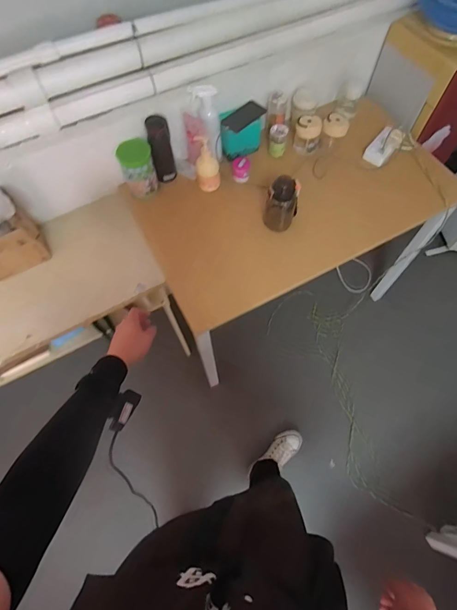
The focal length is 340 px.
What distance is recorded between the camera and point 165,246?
39.53 inches

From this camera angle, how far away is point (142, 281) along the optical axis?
990 mm

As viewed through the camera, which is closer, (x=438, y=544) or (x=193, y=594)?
(x=193, y=594)

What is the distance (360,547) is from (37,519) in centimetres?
126.9

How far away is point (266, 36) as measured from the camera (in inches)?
43.84

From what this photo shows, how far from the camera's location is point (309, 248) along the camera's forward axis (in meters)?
1.101

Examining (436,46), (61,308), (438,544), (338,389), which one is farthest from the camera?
(338,389)

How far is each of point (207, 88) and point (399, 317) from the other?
66.06 inches

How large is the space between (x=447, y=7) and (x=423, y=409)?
155.8 centimetres

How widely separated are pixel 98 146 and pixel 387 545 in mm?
1677

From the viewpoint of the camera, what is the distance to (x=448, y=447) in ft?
5.129

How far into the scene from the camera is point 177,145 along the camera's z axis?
113.3 centimetres

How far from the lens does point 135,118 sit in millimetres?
1033

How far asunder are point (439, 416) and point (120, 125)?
181.4 cm

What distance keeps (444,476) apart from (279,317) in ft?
3.285

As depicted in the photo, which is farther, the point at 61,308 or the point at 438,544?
the point at 438,544

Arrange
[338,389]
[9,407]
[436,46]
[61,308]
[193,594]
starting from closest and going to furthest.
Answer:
[193,594]
[61,308]
[436,46]
[338,389]
[9,407]

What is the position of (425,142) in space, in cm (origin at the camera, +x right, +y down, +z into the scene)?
(74.2, -61.2, 129.2)

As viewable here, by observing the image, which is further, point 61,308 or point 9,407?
point 9,407

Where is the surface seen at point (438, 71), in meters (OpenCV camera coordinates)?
(0.663, -0.736, 1.082)

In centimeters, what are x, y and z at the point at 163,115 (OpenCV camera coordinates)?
(-20.1, -58.3, 105.8)

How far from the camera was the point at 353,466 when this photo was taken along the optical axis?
1361mm

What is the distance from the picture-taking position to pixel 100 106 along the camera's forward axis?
979 mm
